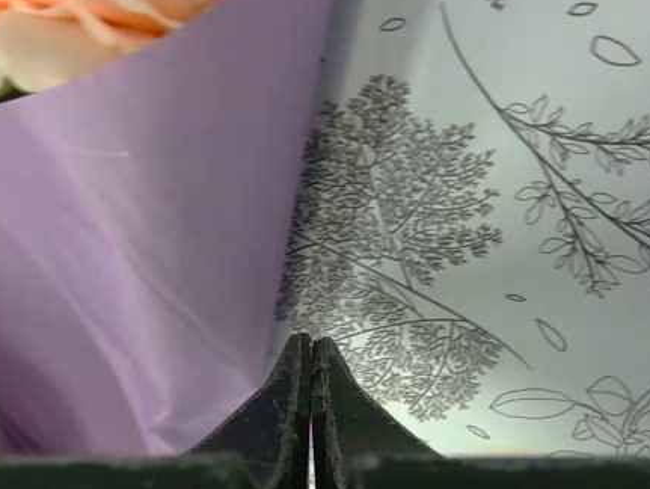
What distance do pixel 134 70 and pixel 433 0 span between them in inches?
2.35

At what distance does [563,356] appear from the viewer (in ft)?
0.431

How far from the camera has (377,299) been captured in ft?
0.511

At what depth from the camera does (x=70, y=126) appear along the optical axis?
4.26 inches

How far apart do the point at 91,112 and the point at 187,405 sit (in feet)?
0.285

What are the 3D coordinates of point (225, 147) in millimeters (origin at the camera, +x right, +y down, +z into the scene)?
(-20, -19, 120)

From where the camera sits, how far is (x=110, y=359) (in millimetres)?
163

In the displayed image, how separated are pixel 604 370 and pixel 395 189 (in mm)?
61

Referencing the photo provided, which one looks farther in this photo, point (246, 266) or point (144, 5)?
point (246, 266)

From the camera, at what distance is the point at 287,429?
0.284 feet

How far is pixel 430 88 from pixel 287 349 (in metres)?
0.065

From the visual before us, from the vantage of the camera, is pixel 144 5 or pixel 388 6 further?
pixel 388 6

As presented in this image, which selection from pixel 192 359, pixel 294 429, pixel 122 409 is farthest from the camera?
pixel 122 409

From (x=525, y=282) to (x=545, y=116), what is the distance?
3.6 cm

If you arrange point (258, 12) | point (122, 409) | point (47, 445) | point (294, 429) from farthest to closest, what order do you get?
point (47, 445), point (122, 409), point (258, 12), point (294, 429)

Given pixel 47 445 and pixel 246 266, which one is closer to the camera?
pixel 246 266

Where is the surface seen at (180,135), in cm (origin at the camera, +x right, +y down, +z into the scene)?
(-2.8, -2.1, 11.3)

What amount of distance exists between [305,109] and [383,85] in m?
0.018

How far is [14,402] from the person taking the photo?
0.189 meters

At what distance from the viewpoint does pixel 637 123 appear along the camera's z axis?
0.107 m

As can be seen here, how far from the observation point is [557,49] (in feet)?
0.363

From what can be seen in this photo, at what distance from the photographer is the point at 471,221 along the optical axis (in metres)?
0.132

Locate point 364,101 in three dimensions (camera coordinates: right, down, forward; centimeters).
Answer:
(0.9, -3.2, 13.7)
